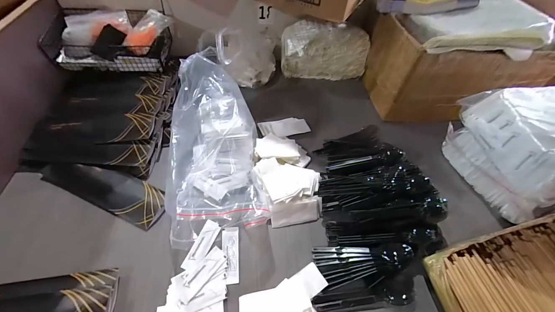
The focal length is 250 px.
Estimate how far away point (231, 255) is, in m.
0.46
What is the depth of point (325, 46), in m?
0.73
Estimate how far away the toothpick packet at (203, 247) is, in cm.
46.4
